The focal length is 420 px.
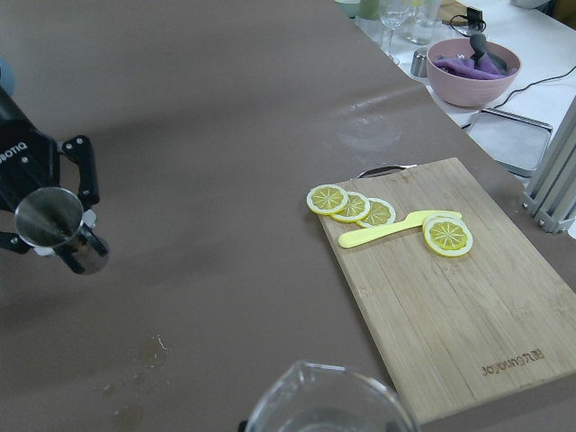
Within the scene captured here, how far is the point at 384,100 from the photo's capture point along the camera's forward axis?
0.785 meters

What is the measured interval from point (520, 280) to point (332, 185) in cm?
26.2

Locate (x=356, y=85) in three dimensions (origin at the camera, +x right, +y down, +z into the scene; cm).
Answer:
(13.5, -25.7, 82.6)

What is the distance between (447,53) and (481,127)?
9.39 inches

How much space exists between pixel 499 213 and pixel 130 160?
1.846ft

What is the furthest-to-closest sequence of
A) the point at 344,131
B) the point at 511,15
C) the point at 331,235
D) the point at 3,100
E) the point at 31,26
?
1. the point at 511,15
2. the point at 31,26
3. the point at 344,131
4. the point at 331,235
5. the point at 3,100

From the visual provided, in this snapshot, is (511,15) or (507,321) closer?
(507,321)

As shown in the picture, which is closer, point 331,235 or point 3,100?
point 3,100

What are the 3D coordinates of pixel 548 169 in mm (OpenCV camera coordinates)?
(328, -57, 525)

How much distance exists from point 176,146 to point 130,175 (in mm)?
94

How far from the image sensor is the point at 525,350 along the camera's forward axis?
427 mm

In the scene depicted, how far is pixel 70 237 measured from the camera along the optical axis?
1.085ft

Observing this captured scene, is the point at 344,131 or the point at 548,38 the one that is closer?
the point at 344,131

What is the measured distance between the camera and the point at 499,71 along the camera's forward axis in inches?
34.28

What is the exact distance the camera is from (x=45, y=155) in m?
0.361

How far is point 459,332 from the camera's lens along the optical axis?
443mm

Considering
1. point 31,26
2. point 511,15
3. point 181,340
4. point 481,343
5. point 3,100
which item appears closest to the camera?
point 3,100

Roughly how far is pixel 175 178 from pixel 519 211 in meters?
0.503

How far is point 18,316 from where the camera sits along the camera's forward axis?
490 millimetres

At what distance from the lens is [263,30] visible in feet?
3.325

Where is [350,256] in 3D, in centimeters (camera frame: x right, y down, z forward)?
(7.6, 5.1, 51.5)

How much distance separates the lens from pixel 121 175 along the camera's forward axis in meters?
0.658

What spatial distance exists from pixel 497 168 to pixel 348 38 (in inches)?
20.07
